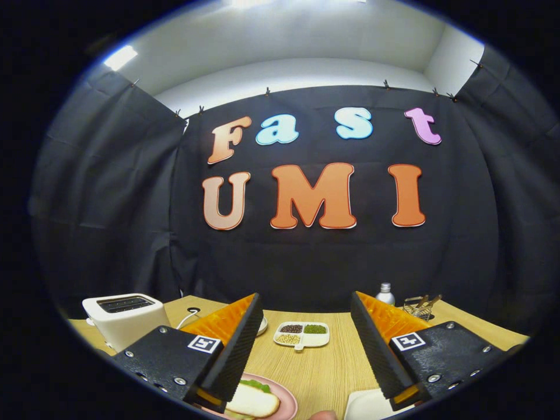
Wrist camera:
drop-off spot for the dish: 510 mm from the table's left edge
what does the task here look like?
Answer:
probably making a sandwich
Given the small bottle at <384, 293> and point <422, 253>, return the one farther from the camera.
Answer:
point <422, 253>
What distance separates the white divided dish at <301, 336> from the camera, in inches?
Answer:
16.7
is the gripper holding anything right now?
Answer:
no, the jaws are open and there's nothing between them.
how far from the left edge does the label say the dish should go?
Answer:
510 mm
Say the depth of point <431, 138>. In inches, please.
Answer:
27.9
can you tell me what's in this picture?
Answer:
an open two-jaw gripper is over a wooden table with a white toaster, a divided dish of food and bread on a pink plate, in front of black curtains with colorful letters on them.
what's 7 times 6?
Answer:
7 times 6 is 42.
